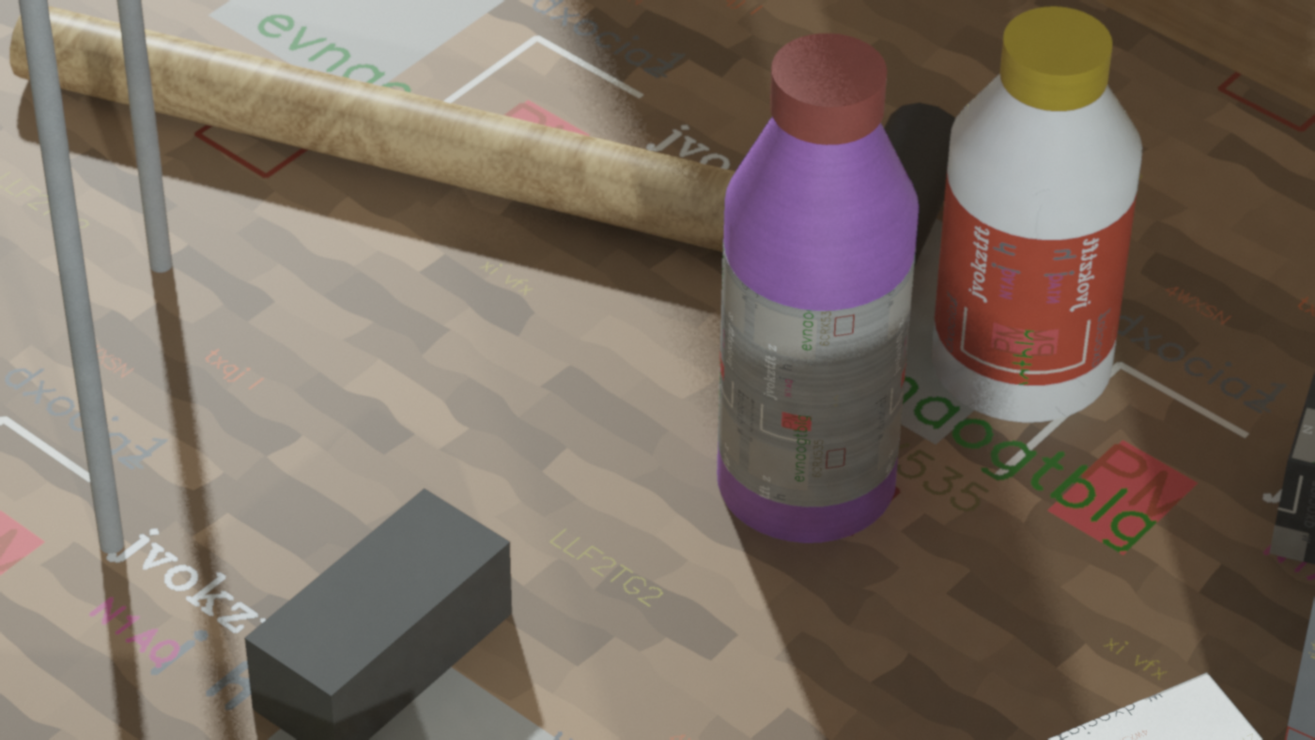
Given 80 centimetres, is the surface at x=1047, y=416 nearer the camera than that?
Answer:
No
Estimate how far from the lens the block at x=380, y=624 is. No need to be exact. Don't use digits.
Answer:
Ninety-five centimetres
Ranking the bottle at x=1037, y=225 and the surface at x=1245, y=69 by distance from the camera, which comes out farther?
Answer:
The surface at x=1245, y=69
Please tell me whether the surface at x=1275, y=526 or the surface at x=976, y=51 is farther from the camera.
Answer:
The surface at x=976, y=51
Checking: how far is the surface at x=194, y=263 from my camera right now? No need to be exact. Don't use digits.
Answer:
One hundred nine centimetres
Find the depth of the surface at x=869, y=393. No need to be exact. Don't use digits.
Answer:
Ninety-seven centimetres
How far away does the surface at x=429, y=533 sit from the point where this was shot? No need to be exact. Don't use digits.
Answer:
Ninety-seven centimetres
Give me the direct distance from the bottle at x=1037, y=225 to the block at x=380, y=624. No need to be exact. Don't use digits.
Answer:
Twenty-one centimetres
